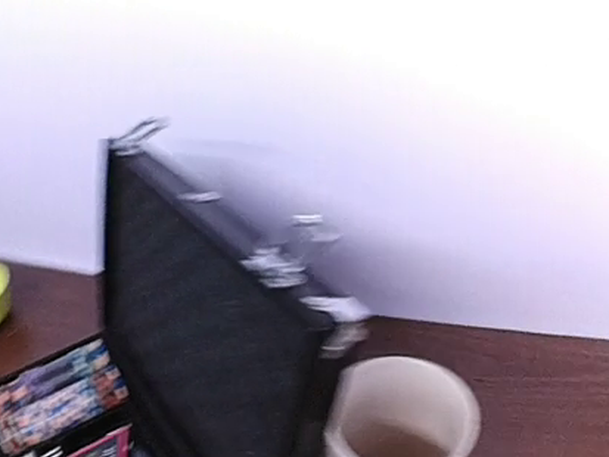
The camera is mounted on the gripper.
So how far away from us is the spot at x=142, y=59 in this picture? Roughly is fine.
48 centimeters
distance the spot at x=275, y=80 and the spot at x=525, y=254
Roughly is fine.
30 centimeters
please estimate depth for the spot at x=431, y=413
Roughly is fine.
31 centimeters
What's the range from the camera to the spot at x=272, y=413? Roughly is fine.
26 centimeters
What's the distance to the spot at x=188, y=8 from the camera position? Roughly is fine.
44 centimeters
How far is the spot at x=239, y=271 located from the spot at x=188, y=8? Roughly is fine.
30 centimeters
